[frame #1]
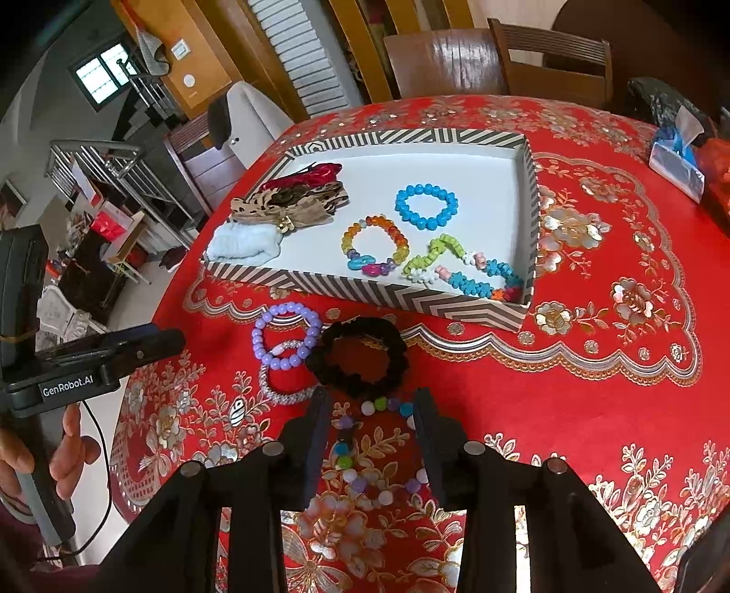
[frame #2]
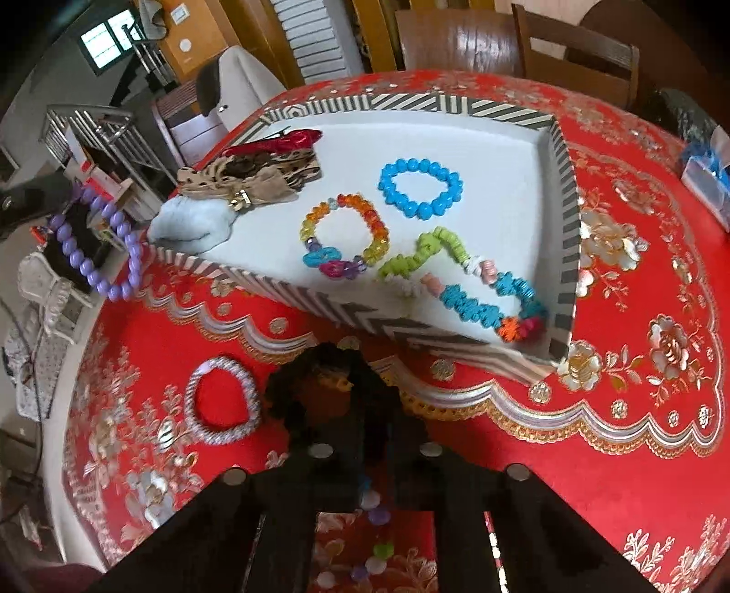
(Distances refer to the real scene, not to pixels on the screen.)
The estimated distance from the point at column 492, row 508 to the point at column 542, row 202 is 18.8 centimetres.
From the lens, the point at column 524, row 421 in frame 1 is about 14.7 centimetres away.
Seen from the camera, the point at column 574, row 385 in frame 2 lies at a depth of 11.0 centimetres.
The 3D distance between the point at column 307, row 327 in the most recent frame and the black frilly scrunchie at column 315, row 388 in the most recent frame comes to 3.6 centimetres.
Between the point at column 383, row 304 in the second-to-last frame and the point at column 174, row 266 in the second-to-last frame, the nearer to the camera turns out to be the point at column 383, row 304 in the second-to-last frame.
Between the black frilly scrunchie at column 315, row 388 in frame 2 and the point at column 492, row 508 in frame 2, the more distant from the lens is the black frilly scrunchie at column 315, row 388 in frame 2.
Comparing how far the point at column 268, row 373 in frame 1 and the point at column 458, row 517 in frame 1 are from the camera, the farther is the point at column 268, row 373 in frame 1.
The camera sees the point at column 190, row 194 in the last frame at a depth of 18.9 centimetres.
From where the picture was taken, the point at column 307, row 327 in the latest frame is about 15.7 centimetres away.
